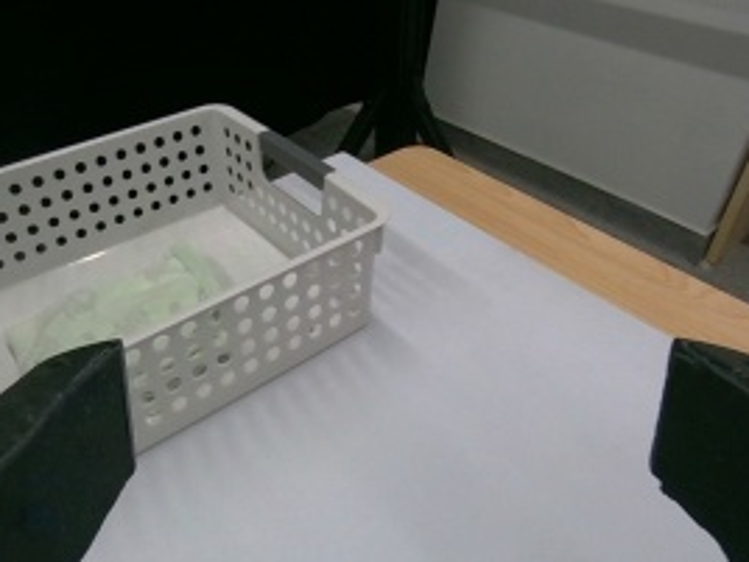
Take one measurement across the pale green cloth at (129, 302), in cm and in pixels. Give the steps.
Physical span: about 13.4 cm
Edges: (14, 357), (211, 264)
Span in the image = sqrt((211 - 14)^2 + (357 - 264)^2) = 218 px
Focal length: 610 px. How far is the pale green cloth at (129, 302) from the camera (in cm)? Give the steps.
Depth = focal length * physical span / span in the image = 610 * 13.4 / 218 = 37.5 cm
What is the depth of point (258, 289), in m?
0.304
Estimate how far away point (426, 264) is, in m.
0.437
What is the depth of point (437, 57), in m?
1.683
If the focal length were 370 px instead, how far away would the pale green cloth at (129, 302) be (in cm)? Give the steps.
Depth = focal length * physical span / span in the image = 370 * 13.4 / 218 = 22.7 cm
